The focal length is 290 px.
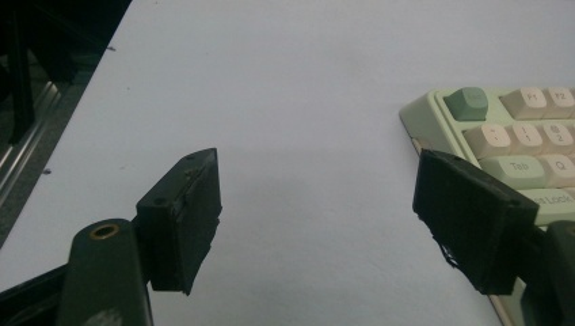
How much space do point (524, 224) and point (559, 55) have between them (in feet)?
1.065

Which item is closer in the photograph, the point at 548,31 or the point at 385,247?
the point at 385,247

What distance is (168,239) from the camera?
0.065 m

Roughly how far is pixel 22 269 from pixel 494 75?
0.344 meters

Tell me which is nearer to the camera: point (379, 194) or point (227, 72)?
point (379, 194)

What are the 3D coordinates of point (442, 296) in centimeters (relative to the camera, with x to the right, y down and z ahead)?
(7.3, 6.2, 13.5)

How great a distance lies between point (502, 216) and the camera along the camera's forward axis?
0.066 metres

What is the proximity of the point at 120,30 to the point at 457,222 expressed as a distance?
0.286m

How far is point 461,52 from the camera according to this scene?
0.896ft

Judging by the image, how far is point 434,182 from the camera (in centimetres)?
9.1

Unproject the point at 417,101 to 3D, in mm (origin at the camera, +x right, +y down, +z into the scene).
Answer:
(86, -40, 192)

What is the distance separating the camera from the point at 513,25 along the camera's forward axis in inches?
12.40

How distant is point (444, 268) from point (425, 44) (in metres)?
0.218

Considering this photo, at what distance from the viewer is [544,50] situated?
285 mm

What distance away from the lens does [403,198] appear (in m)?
0.168

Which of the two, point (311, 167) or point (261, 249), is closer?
point (261, 249)

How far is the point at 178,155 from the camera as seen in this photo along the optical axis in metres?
0.173
